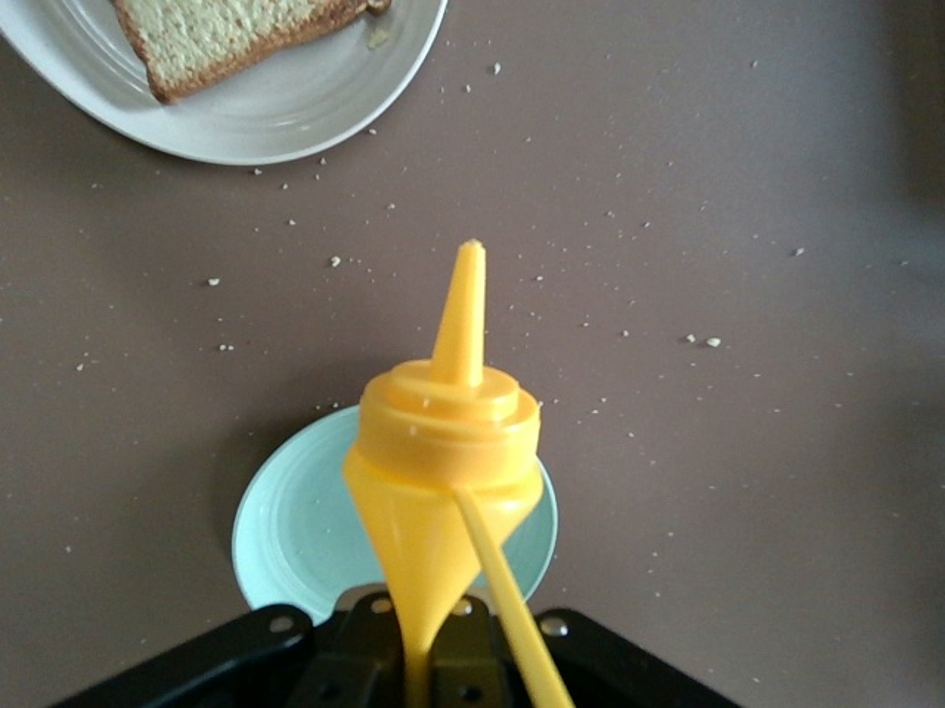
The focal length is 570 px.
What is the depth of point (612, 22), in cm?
29.6
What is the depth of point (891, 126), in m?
0.347
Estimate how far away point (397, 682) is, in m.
0.101
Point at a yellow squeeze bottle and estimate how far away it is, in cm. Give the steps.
Location: (440, 463)
Opposite edges: (353, 499), (534, 449)
Size in pixels = sqrt((534 - 353)**2 + (499 - 449)**2) = 188 px
Physical size ~ 3.7 cm
Depth = focal length * physical size / size in pixels = 570 * 3.7 / 188 = 11.2 cm
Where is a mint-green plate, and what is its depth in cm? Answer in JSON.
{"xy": [303, 549], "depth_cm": 36.2}
